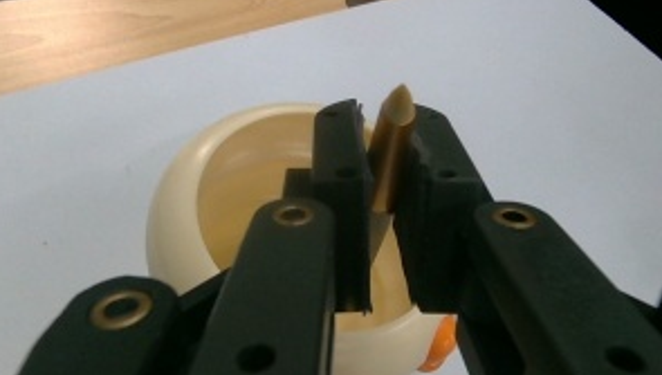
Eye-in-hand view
**Question:** how about the surface at 600,104, is it farther than 30 in from the camera
**Answer:** no

**Question:** how about the surface at 660,223, is it farther than 8 in from the camera
**Answer:** yes

**Question:** how about the surface at 149,142, is it farther than 6 in from the camera
**Answer:** yes

**Question:** how about the surface at 642,165, is it farther than 40 in from the camera
**Answer:** no

